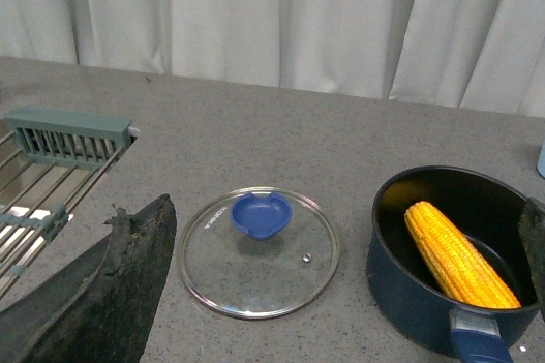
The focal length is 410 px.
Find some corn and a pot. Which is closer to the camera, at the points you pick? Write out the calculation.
Corn: at (466, 278), depth ~ 35.0 cm
Pot: at (485, 208), depth ~ 43.6 cm
Comparison: 35.0 < 43.6
Closer to the camera: corn
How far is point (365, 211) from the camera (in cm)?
50.0
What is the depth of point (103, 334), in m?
0.07
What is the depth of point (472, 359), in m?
0.27
